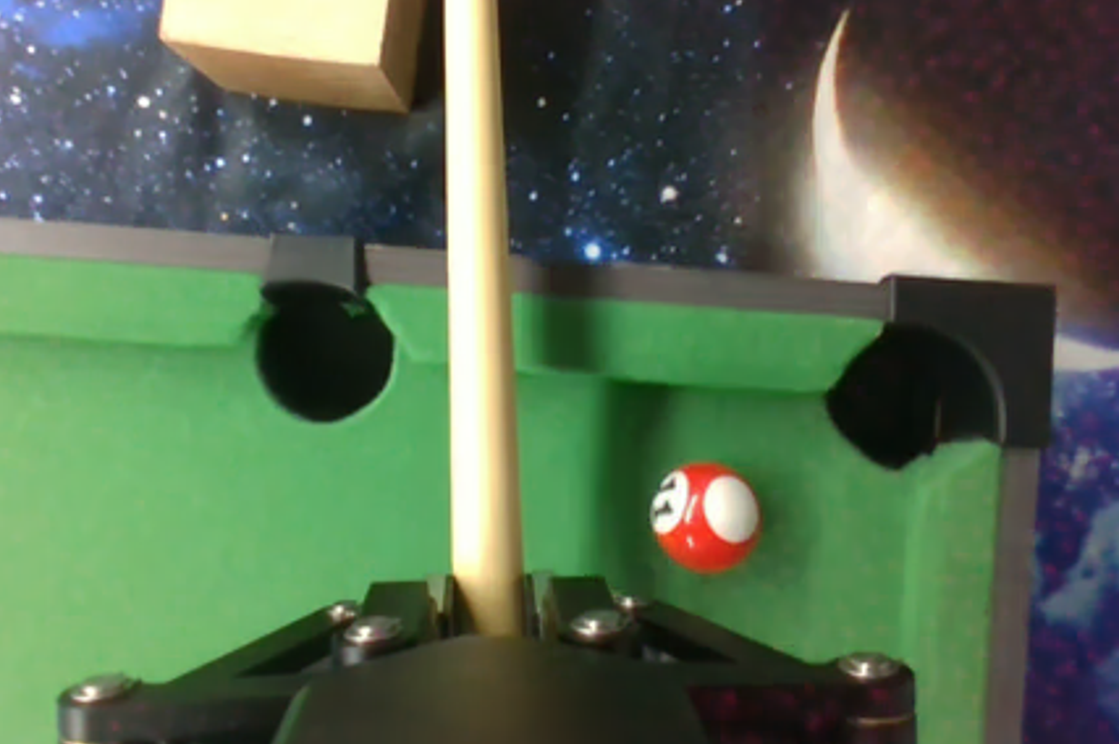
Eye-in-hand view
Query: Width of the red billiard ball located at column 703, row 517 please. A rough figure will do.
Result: 24 mm.
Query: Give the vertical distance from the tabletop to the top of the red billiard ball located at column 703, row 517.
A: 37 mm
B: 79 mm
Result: B
